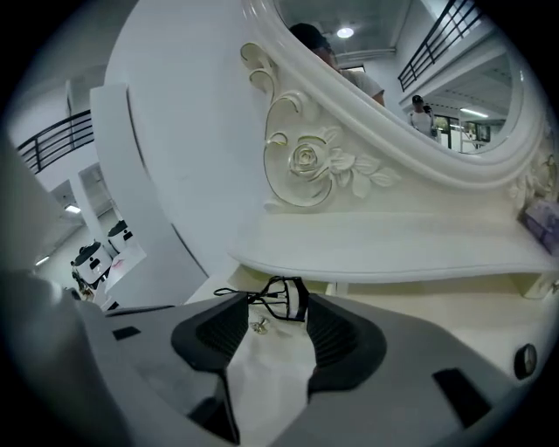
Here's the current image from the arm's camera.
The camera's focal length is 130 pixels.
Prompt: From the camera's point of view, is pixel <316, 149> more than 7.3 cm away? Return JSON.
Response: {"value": true}

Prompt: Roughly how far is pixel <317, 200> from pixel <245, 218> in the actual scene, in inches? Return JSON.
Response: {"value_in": 9.0}

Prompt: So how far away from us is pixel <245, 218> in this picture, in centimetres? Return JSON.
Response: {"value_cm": 37.6}

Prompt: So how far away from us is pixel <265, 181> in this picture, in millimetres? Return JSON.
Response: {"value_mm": 282}

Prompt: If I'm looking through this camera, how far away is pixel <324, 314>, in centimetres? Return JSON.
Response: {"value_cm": 7.5}

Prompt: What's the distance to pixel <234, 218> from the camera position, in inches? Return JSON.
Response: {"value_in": 15.8}

